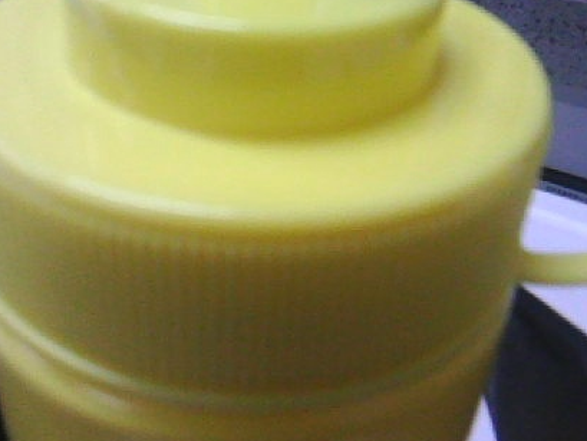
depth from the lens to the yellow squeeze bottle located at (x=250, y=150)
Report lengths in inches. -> 2.3
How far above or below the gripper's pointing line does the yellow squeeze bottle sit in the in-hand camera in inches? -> 2.0 up
